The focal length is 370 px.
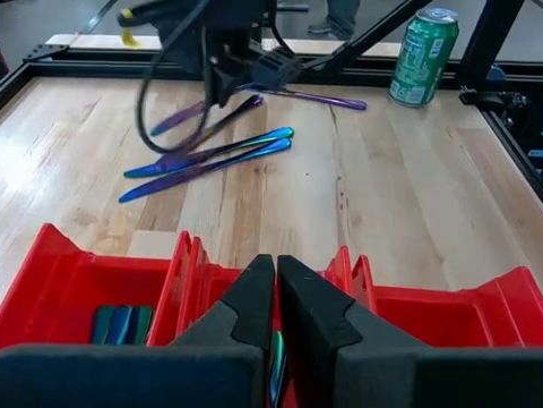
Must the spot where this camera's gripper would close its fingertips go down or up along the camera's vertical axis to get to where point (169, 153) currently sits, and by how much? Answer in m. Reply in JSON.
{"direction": "up", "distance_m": 0.088}

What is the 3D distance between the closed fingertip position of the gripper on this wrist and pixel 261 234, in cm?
28.4

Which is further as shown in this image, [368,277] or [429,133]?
[429,133]

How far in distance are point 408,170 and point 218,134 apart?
259mm

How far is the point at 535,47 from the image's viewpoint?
2.82m

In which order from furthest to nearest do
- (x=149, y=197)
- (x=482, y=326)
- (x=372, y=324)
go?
1. (x=149, y=197)
2. (x=482, y=326)
3. (x=372, y=324)

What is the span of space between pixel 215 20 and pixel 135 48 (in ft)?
1.59

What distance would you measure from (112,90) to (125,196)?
276 millimetres

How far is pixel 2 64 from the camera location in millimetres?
1888

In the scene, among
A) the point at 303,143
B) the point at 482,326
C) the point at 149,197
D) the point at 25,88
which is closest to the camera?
the point at 482,326

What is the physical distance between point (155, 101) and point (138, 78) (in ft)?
0.30

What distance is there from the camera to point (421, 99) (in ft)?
1.89

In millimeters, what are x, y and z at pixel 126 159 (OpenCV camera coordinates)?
(-193, -59, 474)

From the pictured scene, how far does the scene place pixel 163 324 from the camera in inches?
7.92

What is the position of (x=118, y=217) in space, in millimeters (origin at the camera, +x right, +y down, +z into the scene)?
(-173, 15, 400)

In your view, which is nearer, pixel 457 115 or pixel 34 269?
pixel 34 269

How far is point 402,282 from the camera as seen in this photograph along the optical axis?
1.171ft

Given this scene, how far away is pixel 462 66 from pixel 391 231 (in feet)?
1.24

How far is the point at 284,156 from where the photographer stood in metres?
0.49

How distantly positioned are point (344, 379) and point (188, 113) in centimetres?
54.4

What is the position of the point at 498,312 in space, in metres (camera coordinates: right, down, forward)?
(0.154, 0.074, 0.260)

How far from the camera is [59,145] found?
49.1 cm

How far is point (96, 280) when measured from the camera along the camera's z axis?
0.30 m

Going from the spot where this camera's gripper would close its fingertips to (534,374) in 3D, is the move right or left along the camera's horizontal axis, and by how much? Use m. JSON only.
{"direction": "right", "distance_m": 0.024}

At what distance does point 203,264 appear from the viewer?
259mm

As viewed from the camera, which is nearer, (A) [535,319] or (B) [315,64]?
(A) [535,319]

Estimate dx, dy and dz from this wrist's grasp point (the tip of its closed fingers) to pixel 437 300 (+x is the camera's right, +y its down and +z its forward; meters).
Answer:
(0.121, 0.052, 0.170)
